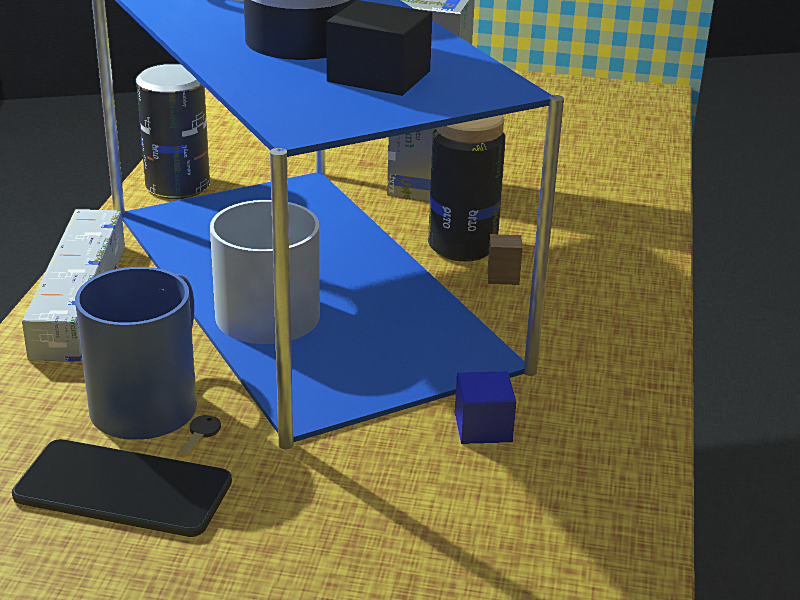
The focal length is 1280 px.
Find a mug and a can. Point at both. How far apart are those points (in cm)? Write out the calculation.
Mug: pixel (138, 355), depth ~ 92.1 cm
Can: pixel (173, 132), depth ~ 125.4 cm
Difference in the image plane ~ 20.7 cm
Depth difference = 125.4 - 92.1 = 33.3 cm
Straight-line distance = sqrt(difference in the image plane**2 + depth difference**2) = sqrt(20.7**2 + 33.3**2) = 39.2 cm
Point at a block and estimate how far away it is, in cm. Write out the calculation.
Position in the image: (504, 259)
Edge pixels: (503, 283), (506, 235)
Size in pixels = sqrt((506 - 503)**2 + (283 - 235)**2) = 48 px
True size ~ 4.4 cm
Depth = focal length * true size / size in pixels = 1280 * 4.4 / 48 = 117.3 cm
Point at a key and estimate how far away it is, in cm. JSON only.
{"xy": [200, 431], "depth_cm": 96.4}
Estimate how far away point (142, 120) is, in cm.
126.2
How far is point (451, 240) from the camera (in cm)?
118.7
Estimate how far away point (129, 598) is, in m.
0.82
